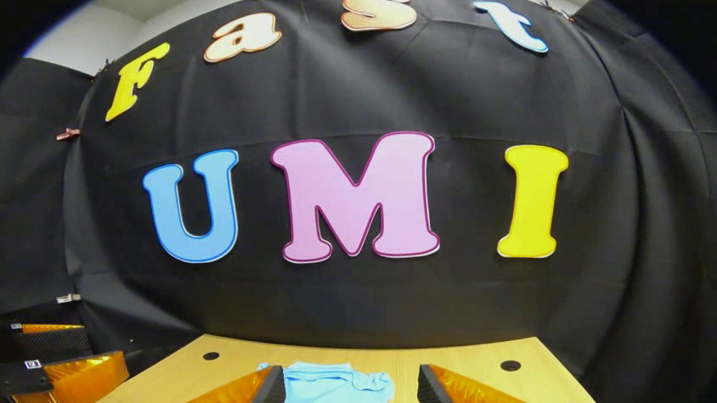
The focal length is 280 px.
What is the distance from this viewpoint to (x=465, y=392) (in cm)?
8.7

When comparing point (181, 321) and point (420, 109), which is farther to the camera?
point (181, 321)

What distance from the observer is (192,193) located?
598mm

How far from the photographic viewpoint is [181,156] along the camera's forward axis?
1.953ft

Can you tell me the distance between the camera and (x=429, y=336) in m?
0.559

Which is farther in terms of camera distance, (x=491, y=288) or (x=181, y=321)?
(x=181, y=321)

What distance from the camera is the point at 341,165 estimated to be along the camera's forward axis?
21.82 inches

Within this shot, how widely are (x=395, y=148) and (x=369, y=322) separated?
1.467 feet

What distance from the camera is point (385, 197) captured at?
21.44 inches

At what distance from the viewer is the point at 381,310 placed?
569 millimetres

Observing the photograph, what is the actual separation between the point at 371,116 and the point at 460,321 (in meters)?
0.554

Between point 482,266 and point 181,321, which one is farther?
point 181,321

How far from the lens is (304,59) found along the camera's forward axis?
552 millimetres

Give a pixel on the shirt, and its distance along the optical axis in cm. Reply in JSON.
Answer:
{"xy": [333, 399], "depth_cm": 40.3}

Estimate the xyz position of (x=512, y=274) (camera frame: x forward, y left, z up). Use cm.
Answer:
(52.0, -35.1, -17.0)

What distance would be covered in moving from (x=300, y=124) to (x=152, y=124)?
1.497 ft

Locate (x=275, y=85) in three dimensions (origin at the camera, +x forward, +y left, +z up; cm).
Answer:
(56.3, 18.5, 31.7)

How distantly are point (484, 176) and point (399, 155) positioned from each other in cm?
18.1
